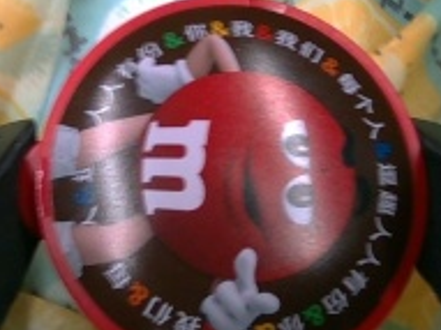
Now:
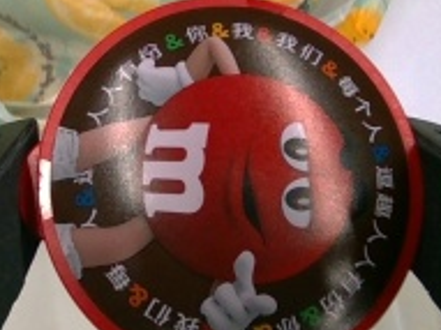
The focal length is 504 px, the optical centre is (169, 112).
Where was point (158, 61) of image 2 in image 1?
moved
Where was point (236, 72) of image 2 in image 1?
moved
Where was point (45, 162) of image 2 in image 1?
moved
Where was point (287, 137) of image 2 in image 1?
moved
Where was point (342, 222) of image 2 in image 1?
moved
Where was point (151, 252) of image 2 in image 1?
moved
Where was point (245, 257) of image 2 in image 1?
moved
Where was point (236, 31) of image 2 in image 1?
moved
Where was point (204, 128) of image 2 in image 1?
moved
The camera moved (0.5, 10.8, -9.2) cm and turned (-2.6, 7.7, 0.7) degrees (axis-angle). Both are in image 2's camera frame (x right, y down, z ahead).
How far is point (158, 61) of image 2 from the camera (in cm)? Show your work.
Same point in image 1: it moved, so can't triangulate
Depth ≈ 8.3 cm
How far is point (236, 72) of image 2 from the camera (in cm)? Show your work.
Same point in image 1: it moved, so can't triangulate
Depth ≈ 8.3 cm
